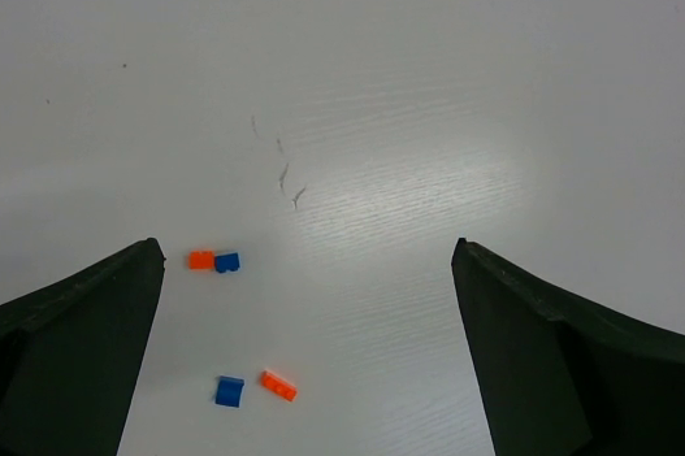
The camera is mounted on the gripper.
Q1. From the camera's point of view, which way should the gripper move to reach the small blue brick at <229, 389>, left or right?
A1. Left

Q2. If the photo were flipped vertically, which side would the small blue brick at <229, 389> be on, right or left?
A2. Left

